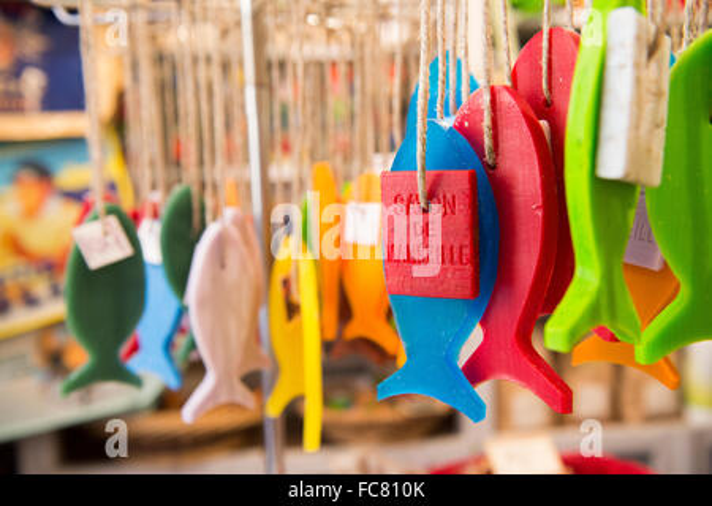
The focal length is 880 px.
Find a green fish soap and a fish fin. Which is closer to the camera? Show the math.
Green fish soap: pixel (105, 309), depth ≈ 60.1 cm
Fish fin: pixel (435, 386), depth ≈ 43.6 cm
Compare the depths: 43.6 < 60.1
Closer: fish fin
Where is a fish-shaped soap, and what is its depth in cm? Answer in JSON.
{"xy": [518, 244], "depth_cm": 41.8}
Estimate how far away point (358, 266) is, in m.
0.614
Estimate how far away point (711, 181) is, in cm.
41.6
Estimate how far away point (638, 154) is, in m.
0.386
